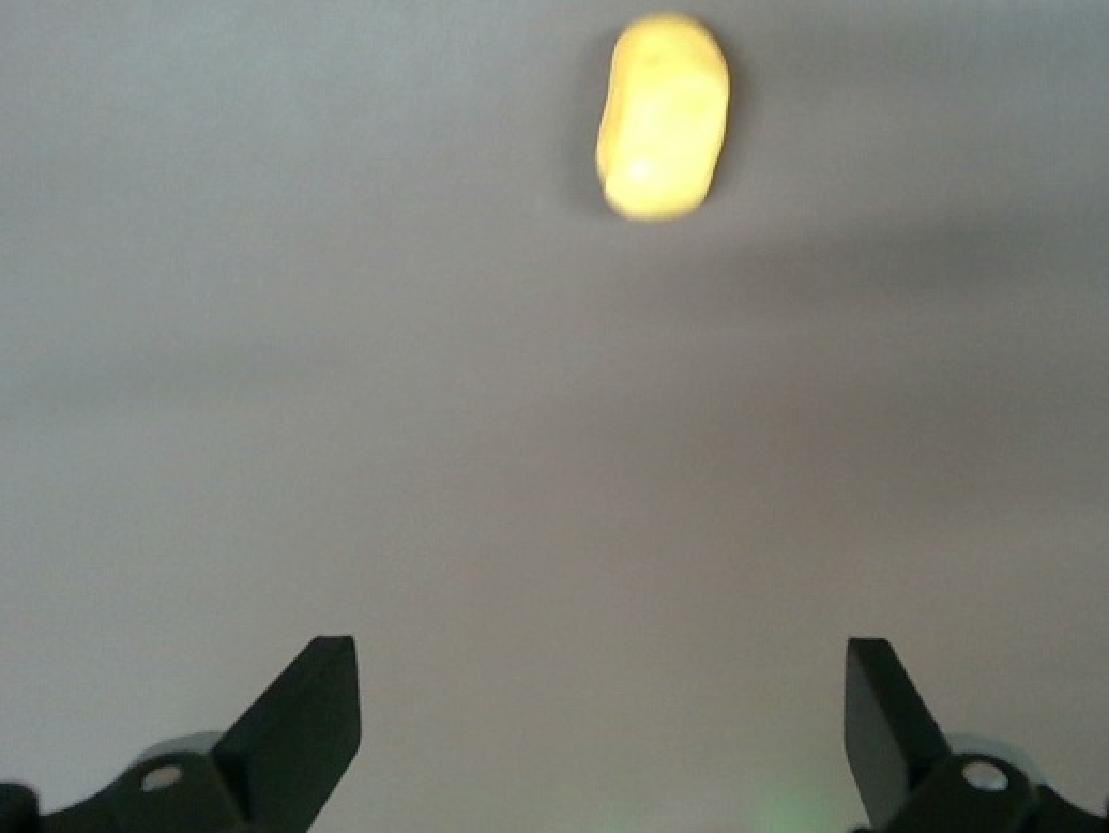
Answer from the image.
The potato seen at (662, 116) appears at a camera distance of 36.3 centimetres.
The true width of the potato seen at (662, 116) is 5.7 centimetres.
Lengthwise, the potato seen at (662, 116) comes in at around 9.1 centimetres.
